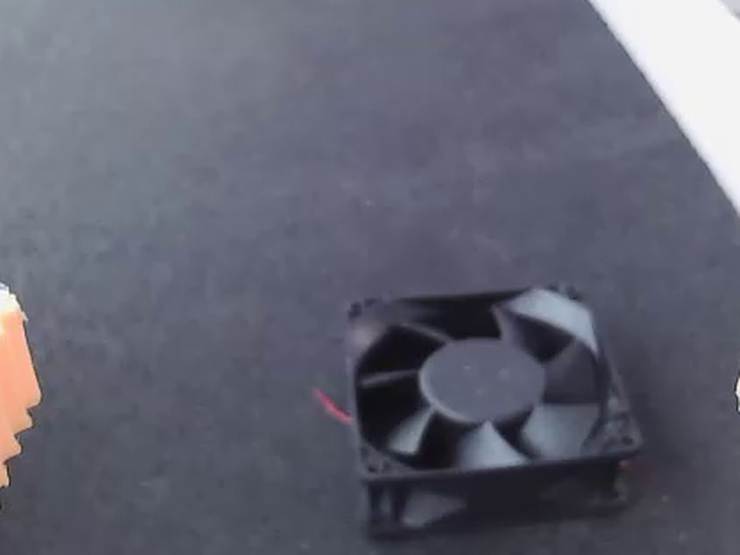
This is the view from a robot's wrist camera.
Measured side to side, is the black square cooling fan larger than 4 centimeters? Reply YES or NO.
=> YES
